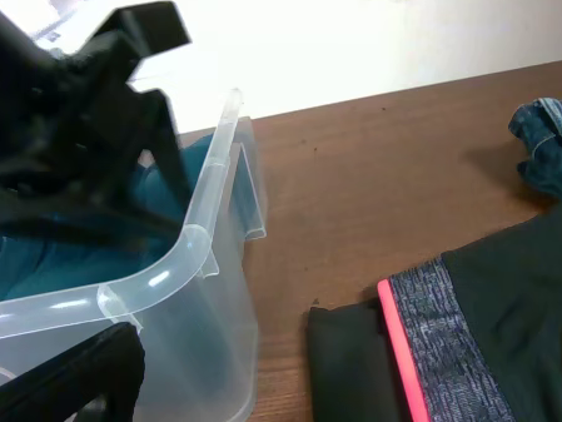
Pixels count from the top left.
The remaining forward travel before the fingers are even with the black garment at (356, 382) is 95 millimeters.
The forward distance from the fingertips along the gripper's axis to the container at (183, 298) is 65 millimeters.
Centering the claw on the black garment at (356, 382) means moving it 12 millimeters right and 124 millimeters down.
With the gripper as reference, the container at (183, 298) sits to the left.
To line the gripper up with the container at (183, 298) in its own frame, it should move 64 millimeters left and 40 millimeters down.
